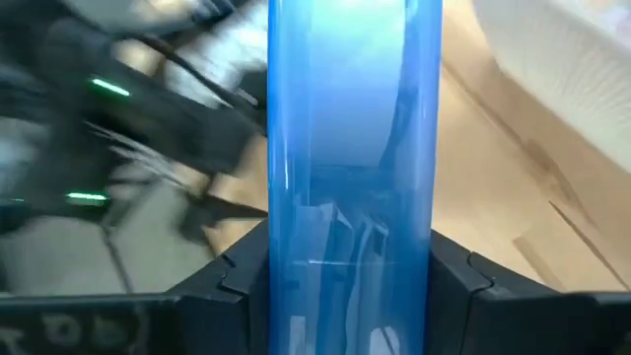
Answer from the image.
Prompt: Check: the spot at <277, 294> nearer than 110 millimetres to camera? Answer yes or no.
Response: Yes.

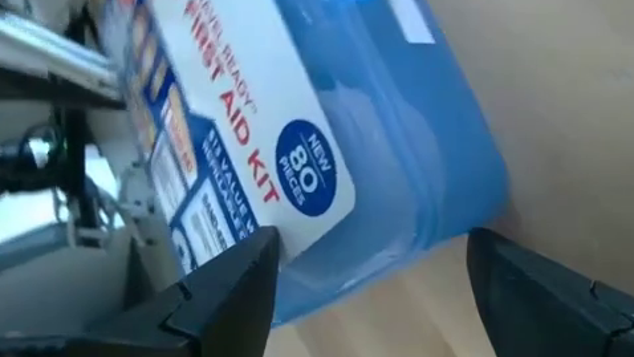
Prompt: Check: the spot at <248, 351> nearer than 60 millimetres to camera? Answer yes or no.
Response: No.

